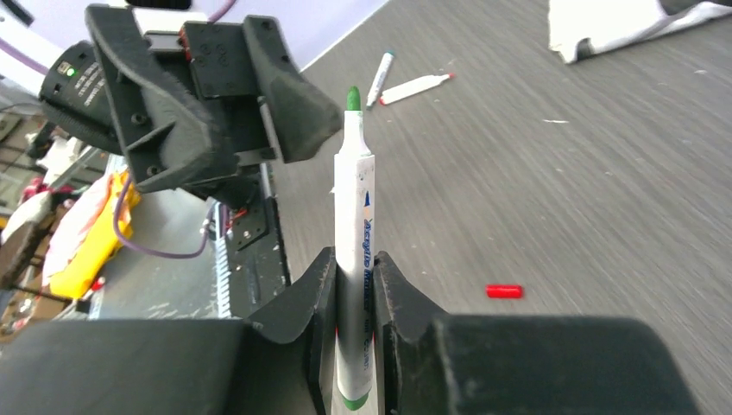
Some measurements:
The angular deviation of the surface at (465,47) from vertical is 90°.
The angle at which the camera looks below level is 47°.
